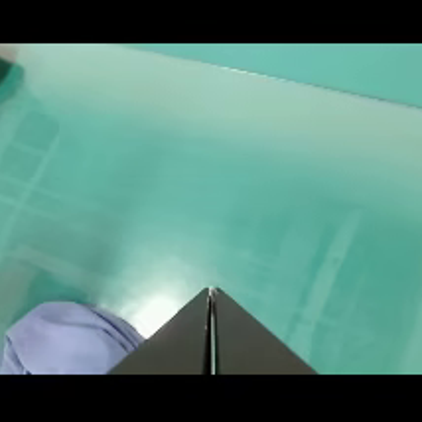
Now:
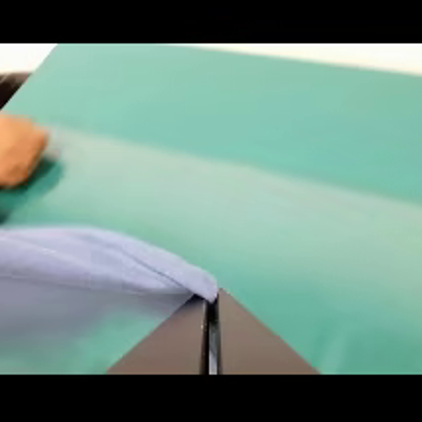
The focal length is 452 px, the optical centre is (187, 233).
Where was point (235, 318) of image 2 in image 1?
on the gripper
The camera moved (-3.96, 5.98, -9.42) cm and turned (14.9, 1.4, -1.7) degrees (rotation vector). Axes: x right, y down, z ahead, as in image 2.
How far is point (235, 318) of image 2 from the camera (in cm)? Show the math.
Same point in image 1: it moves with the camera, so can't triangulate
Depth by eye ≈ 13.9 cm
